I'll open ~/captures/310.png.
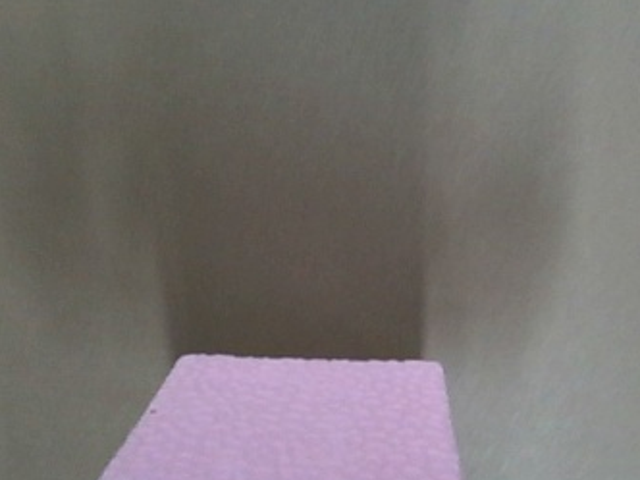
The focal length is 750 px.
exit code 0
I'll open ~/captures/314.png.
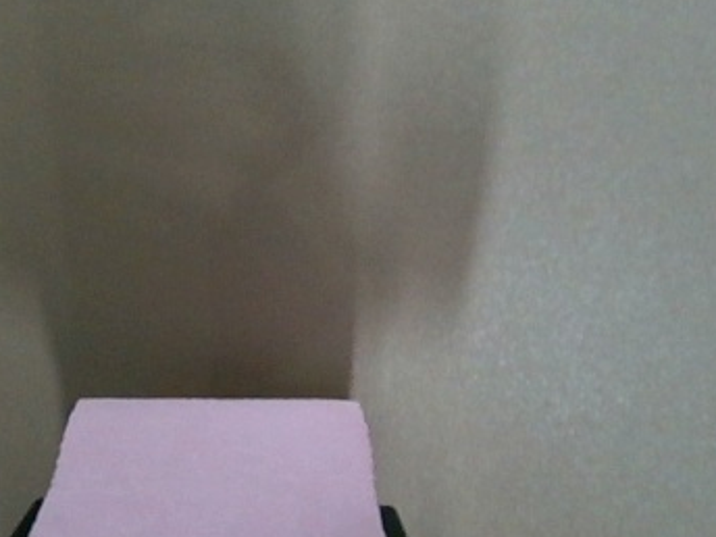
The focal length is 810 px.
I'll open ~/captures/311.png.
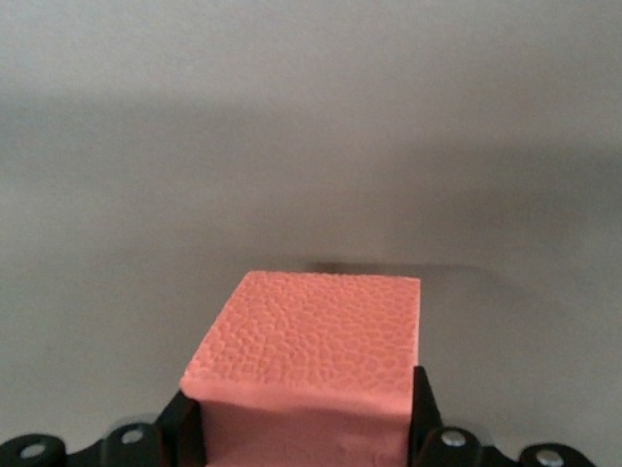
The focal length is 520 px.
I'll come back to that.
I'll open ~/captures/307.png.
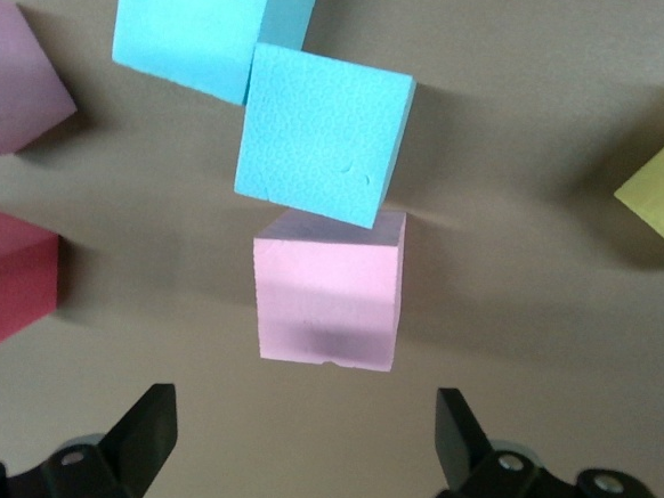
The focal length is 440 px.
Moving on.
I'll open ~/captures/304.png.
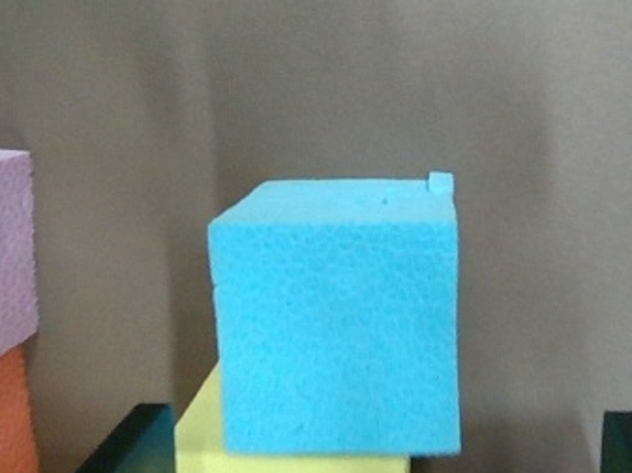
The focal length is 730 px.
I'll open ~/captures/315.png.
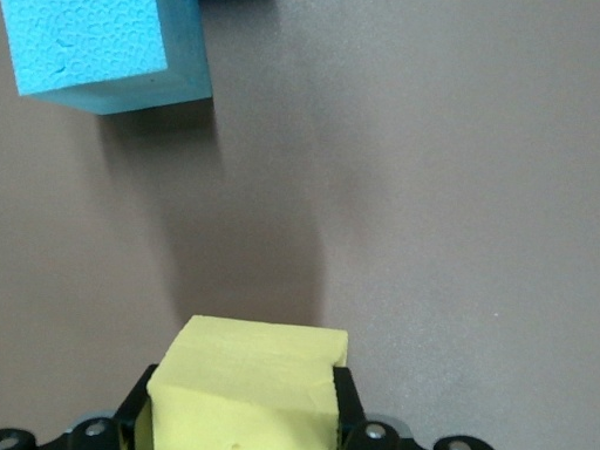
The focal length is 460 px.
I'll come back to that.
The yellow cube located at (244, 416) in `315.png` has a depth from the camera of 123 millimetres.
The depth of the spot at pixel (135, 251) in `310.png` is 200 millimetres.
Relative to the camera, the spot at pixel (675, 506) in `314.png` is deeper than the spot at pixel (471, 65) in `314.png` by 28 millimetres.
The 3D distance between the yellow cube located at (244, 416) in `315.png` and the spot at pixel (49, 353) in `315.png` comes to 171 millimetres.
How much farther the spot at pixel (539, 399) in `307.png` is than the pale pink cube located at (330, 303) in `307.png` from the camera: 60 millimetres.
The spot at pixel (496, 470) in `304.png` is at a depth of 243 millimetres.
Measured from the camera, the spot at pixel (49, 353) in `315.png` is 241 millimetres away.
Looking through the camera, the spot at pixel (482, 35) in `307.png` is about 198 millimetres away.
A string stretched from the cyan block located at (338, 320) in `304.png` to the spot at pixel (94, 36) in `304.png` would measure 124 millimetres.
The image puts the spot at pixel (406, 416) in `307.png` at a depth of 275 millimetres.
